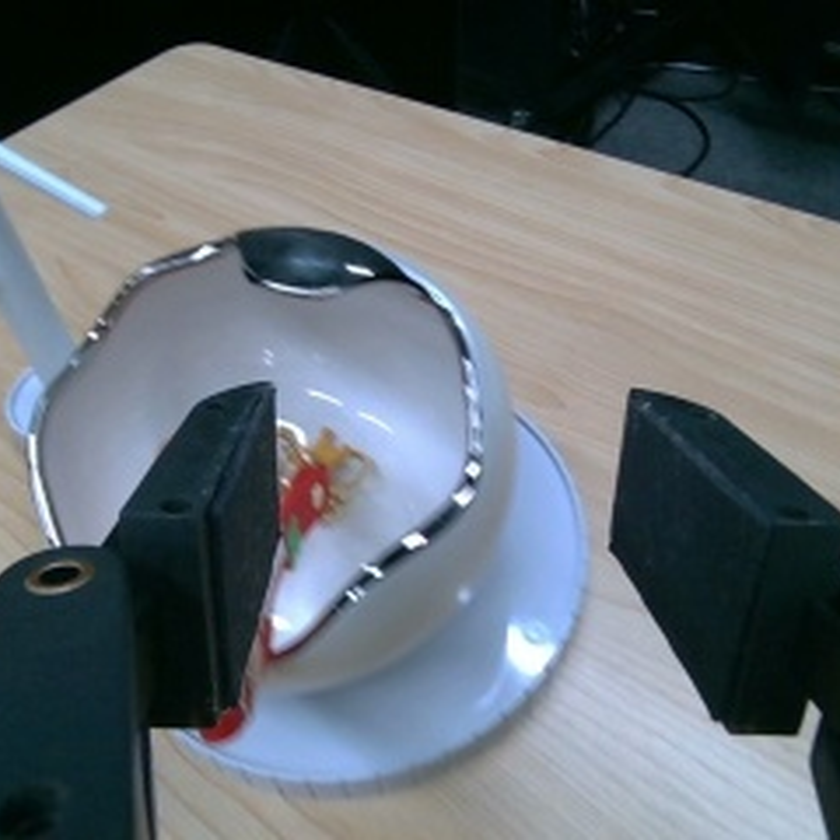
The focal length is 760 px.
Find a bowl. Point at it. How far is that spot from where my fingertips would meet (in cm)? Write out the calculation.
Where the fingertips would meet: at (447, 464), depth ≈ 11.2 cm
Bowl: at (281, 327), depth ≈ 24.9 cm
Ahead = object depth - fingertip depth = 24.9 - 11.2 = 13.7 cm
Right of the fingertips ≈ -4.3 cm
Down from the fingertips ≈ -3.7 cm
Distance = √(ahead² + right² + down²) = √(13.7² + (-4.3)² + (-3.7)²) = 14.8 cm
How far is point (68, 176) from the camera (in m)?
0.48
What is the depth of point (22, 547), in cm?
29.5
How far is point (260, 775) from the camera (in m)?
0.22
